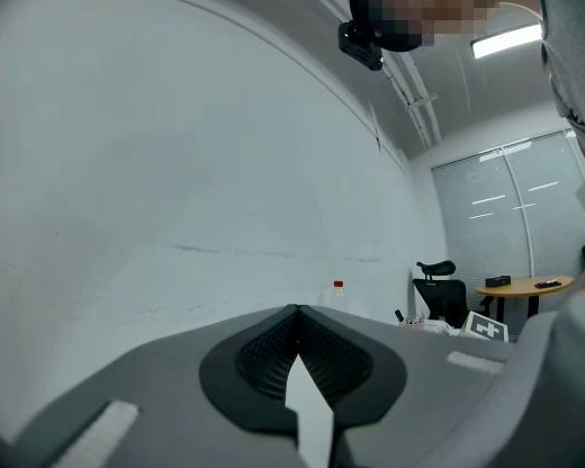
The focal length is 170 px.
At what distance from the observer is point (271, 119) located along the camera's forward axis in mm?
542

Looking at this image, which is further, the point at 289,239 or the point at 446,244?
the point at 446,244

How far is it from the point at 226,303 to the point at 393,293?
107.5 cm

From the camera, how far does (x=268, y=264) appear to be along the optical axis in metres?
0.468

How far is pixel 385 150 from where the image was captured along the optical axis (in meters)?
1.379

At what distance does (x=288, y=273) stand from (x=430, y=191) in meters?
2.464

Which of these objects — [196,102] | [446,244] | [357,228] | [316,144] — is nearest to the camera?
[196,102]

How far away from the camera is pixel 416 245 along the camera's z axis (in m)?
1.632

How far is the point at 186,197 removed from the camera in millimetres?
350

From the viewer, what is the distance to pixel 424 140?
5.992ft

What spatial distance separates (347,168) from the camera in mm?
827

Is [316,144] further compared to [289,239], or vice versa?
[316,144]

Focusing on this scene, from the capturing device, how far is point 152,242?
11.67 inches

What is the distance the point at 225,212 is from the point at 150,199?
0.177m

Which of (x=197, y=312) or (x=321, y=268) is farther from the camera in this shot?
(x=321, y=268)

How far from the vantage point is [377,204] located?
1011mm

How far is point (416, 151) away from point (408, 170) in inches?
17.62

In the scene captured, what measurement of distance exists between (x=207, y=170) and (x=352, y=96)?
1579 millimetres

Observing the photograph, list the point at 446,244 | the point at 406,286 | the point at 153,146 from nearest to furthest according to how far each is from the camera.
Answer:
1. the point at 153,146
2. the point at 406,286
3. the point at 446,244

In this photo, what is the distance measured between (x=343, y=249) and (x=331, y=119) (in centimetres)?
70.6

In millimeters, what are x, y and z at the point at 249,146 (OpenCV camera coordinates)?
(-132, -265, 472)

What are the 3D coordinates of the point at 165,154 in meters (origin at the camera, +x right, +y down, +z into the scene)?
(-0.298, -0.184, 0.322)

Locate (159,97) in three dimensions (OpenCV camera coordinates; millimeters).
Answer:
(-354, -356, 300)
